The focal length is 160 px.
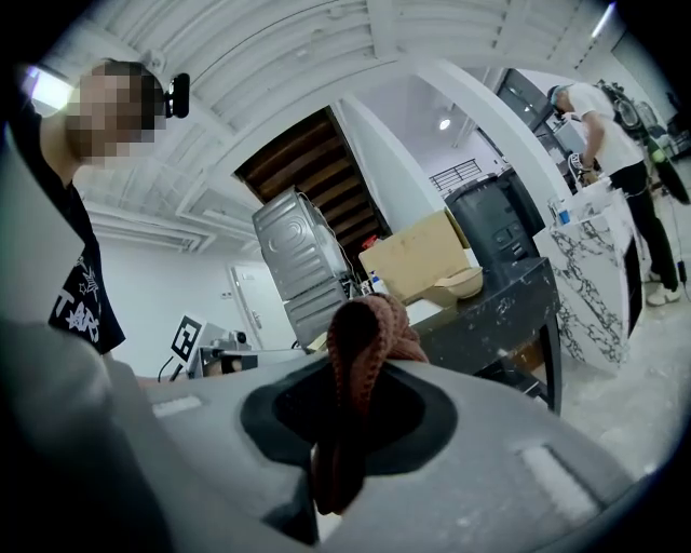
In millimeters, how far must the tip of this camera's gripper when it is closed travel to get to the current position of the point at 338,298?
1056

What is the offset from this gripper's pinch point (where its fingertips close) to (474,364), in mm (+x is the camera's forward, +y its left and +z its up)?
(184, -296, -158)

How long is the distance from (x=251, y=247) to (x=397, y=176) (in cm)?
302.0

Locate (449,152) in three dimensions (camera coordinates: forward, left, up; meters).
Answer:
(4.856, -3.890, 4.604)

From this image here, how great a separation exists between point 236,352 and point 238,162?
6.568 ft

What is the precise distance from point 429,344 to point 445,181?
705.7 cm

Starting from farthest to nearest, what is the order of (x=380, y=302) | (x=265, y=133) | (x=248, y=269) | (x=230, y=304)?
1. (x=248, y=269)
2. (x=230, y=304)
3. (x=265, y=133)
4. (x=380, y=302)

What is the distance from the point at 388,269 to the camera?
0.842 m

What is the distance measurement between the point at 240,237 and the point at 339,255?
2.241 metres

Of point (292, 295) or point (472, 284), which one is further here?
point (292, 295)

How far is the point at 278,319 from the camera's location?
311.3 cm

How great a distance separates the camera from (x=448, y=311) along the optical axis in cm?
37.1

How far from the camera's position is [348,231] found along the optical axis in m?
2.692

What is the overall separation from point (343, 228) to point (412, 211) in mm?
1377

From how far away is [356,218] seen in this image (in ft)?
8.285

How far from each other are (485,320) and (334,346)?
0.377 meters

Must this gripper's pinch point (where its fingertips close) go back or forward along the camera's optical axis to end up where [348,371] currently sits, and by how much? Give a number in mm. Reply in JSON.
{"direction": "back", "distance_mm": 20}

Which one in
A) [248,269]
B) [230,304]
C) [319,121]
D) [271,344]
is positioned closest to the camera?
[319,121]

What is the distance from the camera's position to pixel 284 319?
3.289 metres

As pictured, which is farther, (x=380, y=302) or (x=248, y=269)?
(x=248, y=269)

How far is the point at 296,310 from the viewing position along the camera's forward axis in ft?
4.014

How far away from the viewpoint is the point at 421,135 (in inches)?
166.05

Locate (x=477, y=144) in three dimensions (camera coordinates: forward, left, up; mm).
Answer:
(4138, -4777, 4748)

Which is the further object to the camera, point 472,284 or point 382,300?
point 472,284

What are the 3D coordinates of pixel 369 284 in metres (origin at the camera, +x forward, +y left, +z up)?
(0.802, -0.106, -0.060)

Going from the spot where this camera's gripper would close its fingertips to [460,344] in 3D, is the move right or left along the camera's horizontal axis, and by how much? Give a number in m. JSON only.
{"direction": "right", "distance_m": 0.253}

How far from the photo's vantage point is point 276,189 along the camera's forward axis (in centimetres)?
188.7
